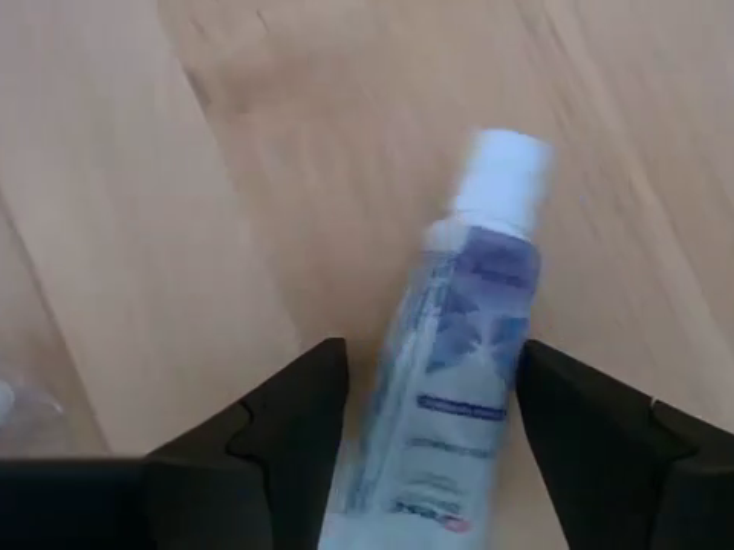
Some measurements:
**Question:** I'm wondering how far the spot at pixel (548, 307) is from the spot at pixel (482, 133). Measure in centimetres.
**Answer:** 4.7 centimetres

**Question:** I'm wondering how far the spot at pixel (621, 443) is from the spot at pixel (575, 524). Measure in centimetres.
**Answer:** 2.3 centimetres

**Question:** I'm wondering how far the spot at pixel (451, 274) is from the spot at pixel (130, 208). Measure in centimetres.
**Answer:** 7.5 centimetres

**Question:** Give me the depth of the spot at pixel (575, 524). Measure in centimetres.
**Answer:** 7.8 centimetres

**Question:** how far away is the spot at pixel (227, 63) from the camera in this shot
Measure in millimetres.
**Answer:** 121 millimetres

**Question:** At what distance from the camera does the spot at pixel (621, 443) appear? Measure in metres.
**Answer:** 0.064 metres

